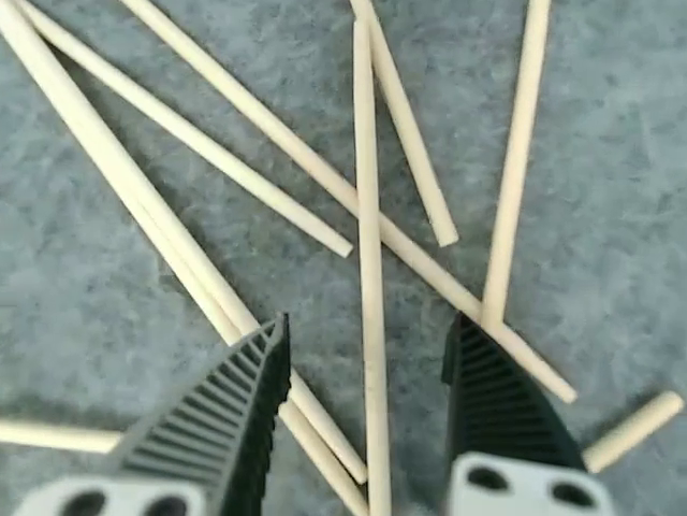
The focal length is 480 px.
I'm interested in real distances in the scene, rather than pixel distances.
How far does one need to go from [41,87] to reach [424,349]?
0.150 metres

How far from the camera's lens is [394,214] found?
15.4cm

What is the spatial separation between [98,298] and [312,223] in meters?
0.074

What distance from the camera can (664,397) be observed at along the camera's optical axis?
0.470ft

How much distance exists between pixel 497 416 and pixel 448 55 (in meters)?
0.119

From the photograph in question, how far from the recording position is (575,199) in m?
0.151

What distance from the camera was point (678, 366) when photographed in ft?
0.471

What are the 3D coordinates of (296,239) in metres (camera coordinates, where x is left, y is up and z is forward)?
(0.015, 0.007, 0.157)

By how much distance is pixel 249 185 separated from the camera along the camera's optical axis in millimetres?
151

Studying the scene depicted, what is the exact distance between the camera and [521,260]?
151mm

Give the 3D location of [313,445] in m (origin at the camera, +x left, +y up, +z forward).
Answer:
(0.009, -0.057, 0.149)

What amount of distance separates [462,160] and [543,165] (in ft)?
0.082

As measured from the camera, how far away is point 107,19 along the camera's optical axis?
164mm

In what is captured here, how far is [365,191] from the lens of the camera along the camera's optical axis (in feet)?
0.478

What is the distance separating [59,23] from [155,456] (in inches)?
6.03

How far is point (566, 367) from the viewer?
0.147 m

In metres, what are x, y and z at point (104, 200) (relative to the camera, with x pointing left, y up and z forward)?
(0.078, 0.020, 0.160)

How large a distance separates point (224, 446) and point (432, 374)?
0.080 metres
